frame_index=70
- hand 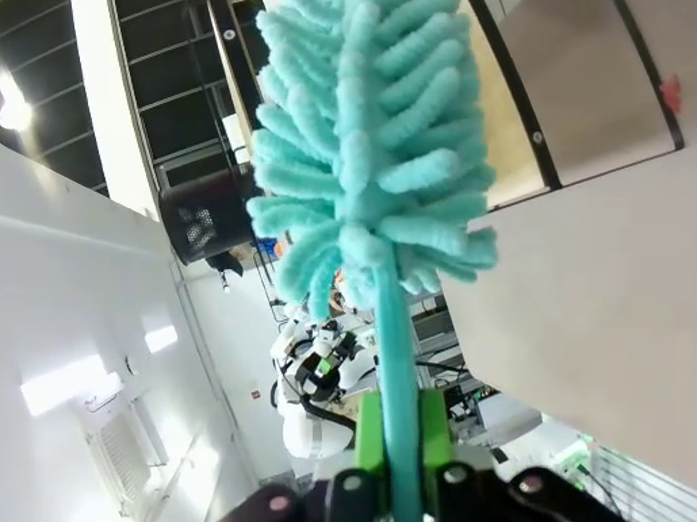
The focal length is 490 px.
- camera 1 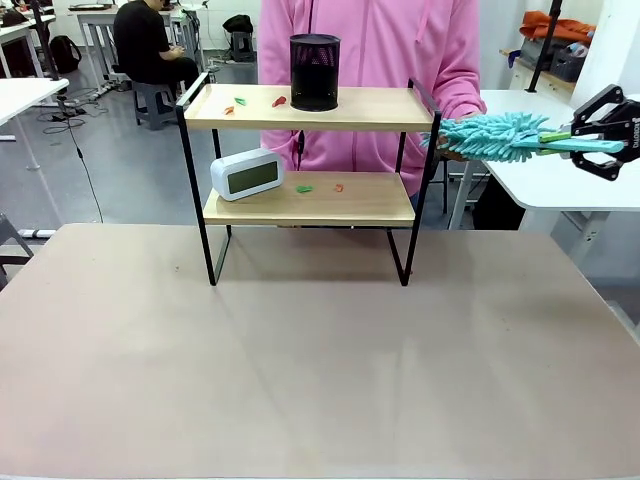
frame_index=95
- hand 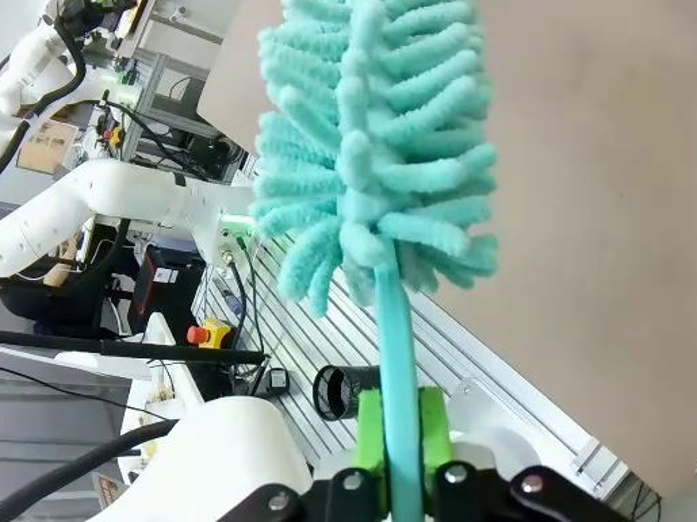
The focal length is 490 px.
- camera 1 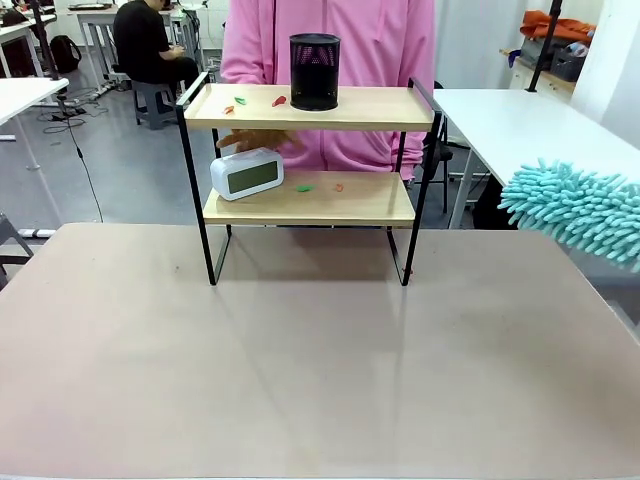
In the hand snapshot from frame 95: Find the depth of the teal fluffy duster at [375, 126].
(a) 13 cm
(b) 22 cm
a
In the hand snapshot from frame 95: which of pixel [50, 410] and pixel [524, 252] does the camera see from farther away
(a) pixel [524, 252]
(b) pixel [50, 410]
b
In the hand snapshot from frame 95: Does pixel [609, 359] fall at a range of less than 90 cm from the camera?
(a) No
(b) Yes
b
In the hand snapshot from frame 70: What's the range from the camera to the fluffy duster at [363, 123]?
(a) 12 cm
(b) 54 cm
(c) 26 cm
a
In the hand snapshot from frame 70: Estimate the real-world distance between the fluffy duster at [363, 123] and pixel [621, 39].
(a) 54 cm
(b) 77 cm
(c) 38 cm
c
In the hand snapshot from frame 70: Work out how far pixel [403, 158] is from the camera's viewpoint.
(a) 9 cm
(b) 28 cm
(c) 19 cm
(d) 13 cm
d
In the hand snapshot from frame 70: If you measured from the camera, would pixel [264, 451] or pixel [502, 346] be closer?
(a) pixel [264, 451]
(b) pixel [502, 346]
b
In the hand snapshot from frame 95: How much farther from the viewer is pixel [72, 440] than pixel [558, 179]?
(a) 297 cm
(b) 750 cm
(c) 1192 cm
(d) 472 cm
a
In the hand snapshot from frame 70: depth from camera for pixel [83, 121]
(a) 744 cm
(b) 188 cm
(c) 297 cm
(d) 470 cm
d
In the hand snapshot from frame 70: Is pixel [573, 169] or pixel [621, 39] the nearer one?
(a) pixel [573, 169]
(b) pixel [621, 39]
b
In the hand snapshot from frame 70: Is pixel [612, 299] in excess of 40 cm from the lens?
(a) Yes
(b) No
a
